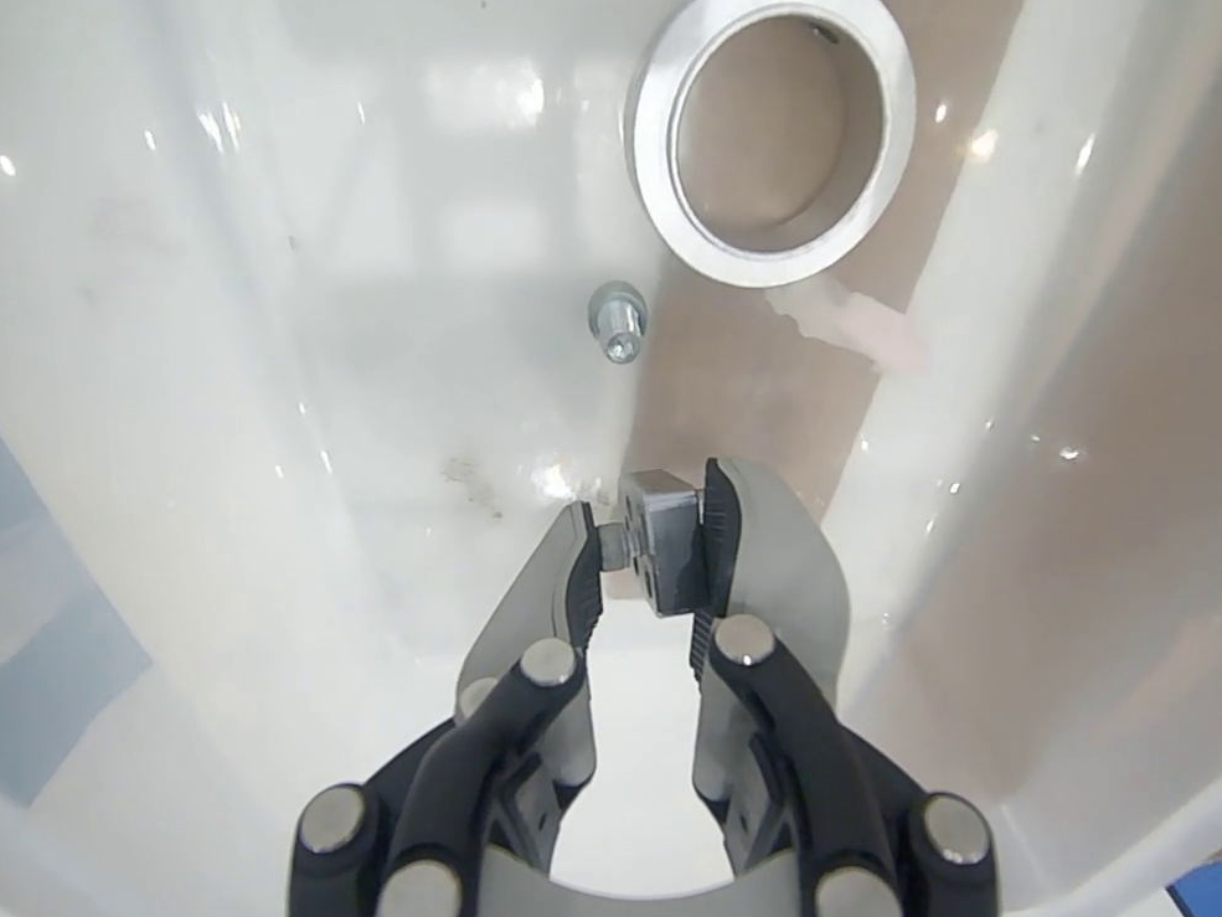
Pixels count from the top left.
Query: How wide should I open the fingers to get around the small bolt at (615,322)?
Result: About 1.3 cm
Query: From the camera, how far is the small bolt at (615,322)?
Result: About 12.7 cm
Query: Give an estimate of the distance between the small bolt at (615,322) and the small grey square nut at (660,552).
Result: About 5.0 cm
